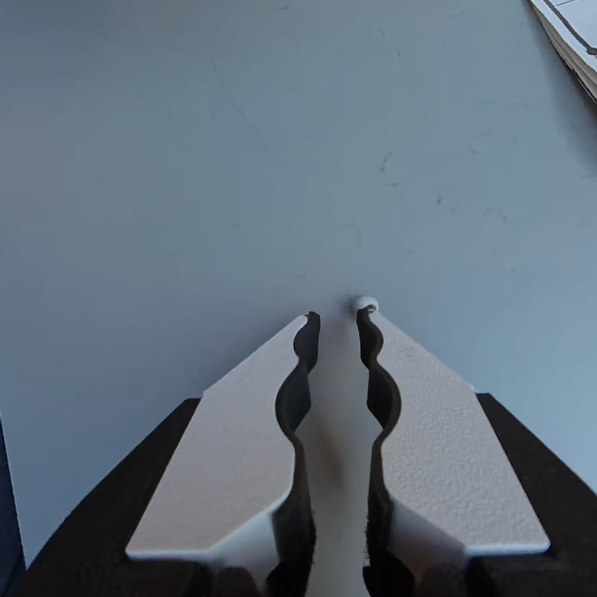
Question: Is the point at (544, 285) in front of the tabletop at pixel (225, 127), as seen from the camera? True or false?
Answer: True.

Question: The point at (289, 561) and the point at (259, 296): which one is nearer to the camera?
Answer: point at (289, 561)

Question: Guess how far the point at (520, 234) is from the lens. Measure in inches.
Answer: 6.6

